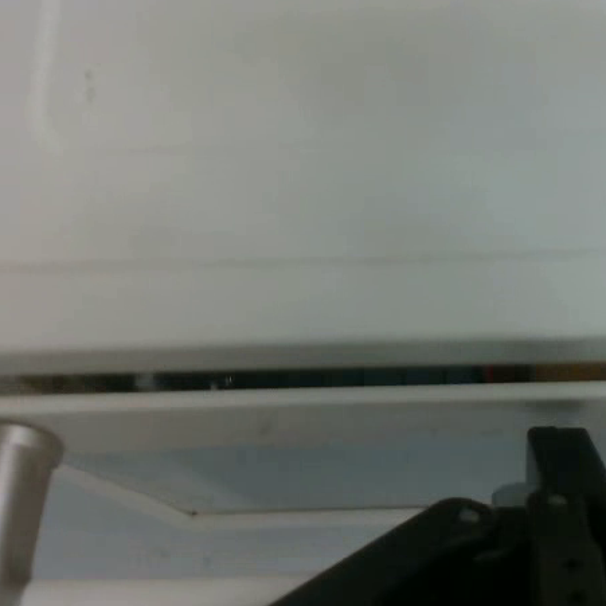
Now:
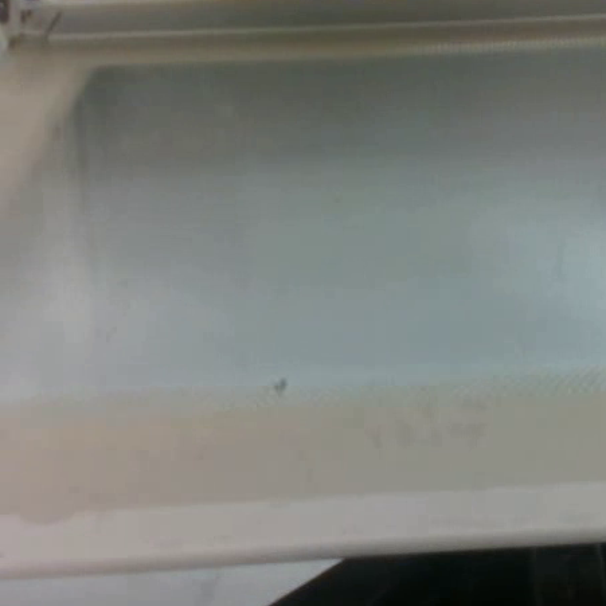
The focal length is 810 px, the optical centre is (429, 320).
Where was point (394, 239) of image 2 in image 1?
out of view
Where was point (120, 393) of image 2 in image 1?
out of view
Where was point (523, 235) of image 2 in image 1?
out of view
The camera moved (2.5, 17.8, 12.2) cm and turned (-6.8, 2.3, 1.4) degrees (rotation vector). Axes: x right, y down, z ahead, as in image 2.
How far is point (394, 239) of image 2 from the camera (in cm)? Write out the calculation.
Match in image 1: out of view, so can't triangulate
Depth by eye ≈ 34.5 cm
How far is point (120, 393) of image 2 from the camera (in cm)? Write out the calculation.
Match in image 1: out of view, so can't triangulate
Depth by eye ≈ 32.8 cm
